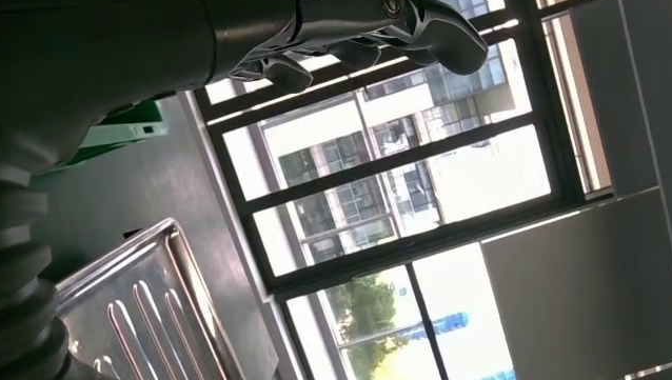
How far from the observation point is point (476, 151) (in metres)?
2.688

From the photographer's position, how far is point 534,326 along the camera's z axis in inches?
103.78

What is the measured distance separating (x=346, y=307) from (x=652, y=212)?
1.909 m

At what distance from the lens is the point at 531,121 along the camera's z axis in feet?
8.521

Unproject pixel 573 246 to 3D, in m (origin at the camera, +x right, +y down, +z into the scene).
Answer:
(1.375, 0.329, 2.558)

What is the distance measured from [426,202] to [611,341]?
1.366 meters

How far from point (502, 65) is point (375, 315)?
1.727 meters

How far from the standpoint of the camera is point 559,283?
2.587 metres

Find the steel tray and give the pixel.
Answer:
[153, 316]

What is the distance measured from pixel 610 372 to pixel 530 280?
2.431 ft

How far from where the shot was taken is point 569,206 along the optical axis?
8.512ft

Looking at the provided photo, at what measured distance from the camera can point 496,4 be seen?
2.537 metres

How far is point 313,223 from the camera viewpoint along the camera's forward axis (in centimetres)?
293.7

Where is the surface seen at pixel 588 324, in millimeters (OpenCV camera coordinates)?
(1490, 795, 2576)

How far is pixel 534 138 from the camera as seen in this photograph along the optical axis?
2617mm
